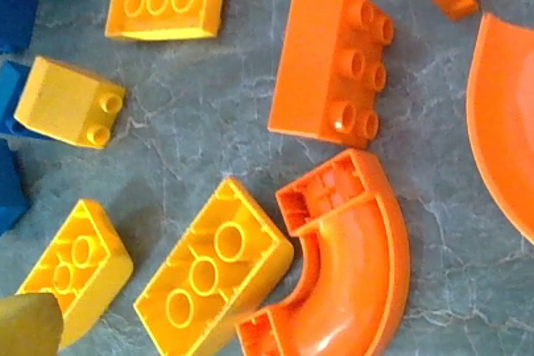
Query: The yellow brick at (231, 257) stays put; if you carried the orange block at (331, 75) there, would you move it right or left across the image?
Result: Left
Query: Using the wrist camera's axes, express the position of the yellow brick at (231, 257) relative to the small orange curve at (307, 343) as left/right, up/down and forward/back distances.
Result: Left 26 millimeters; up 24 millimeters; forward 10 millimeters
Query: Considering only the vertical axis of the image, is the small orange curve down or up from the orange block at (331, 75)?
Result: Down
